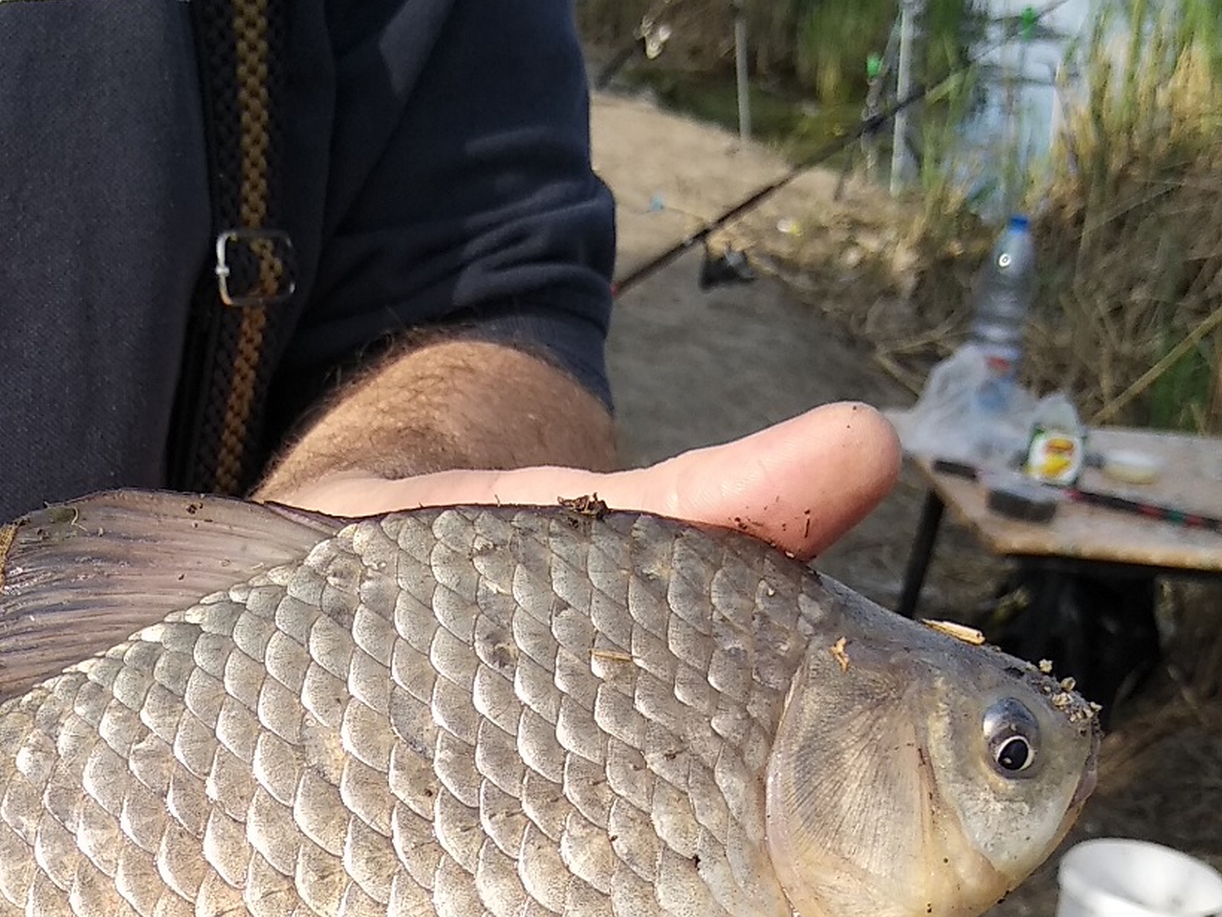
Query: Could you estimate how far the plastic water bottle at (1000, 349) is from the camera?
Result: Around 3.13m.
